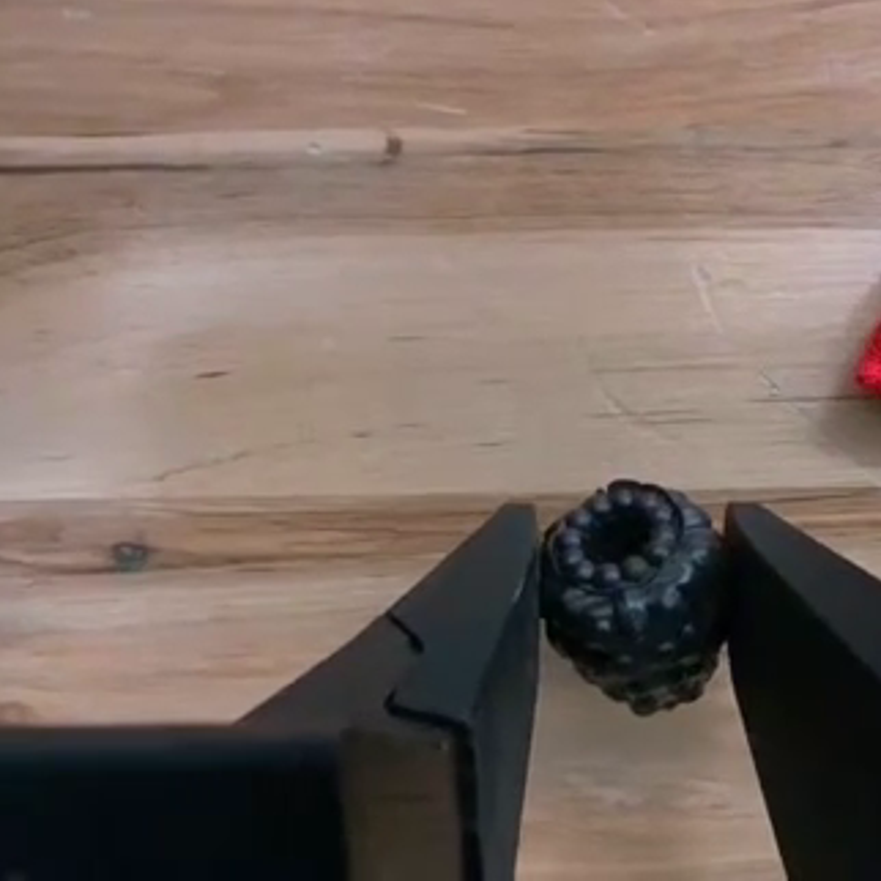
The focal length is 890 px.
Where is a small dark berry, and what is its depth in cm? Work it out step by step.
Pixel: (636, 595)
Endpoints: (633, 482), (633, 709)
Apparent span = 709 - 482 = 227 px
Physical span ≈ 2.7 cm
Distance from the camera = focal length * physical span / apparent span = 890 * 2.7 / 227 = 10.6 cm
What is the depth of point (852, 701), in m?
0.069
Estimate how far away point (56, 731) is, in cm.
3.5
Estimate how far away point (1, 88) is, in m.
0.101
